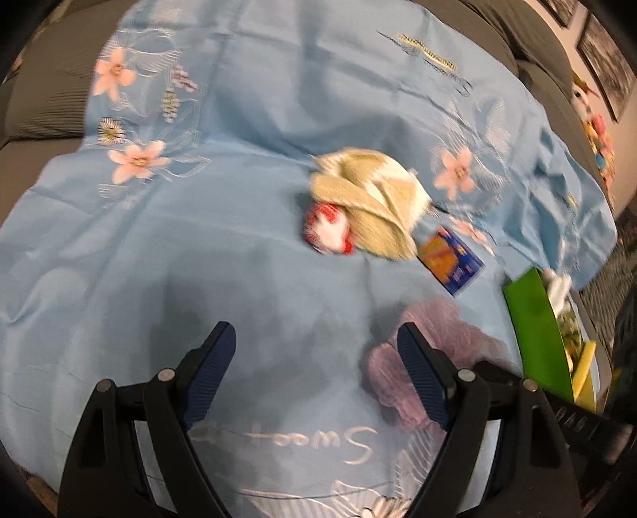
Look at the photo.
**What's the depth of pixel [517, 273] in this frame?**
0.394 m.

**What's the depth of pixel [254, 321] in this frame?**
0.179 m.

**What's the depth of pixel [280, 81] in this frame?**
0.266 m.

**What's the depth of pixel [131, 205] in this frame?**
0.199 m.

